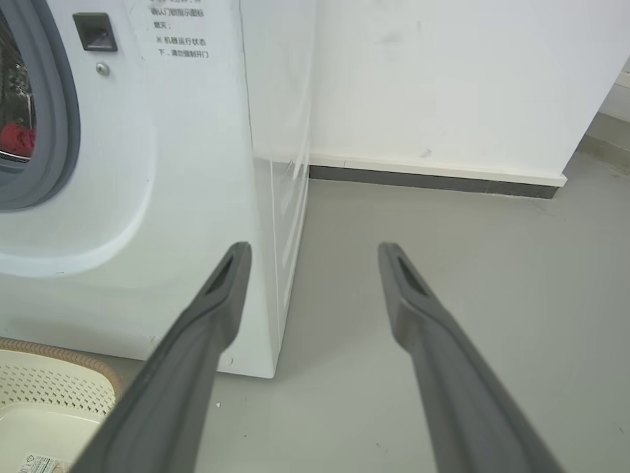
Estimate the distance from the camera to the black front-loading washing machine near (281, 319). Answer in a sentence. I don't see a black front-loading washing machine.
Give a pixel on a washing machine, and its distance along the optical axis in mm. (166, 165), 240mm
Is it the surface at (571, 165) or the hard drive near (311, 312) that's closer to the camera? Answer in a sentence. I can't tell, because I don't see any hard drive.
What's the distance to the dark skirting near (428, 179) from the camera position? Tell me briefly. Depth: 895mm.
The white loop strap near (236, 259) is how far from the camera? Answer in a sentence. I can't answer that: there isn't a white loop strap in the photo.
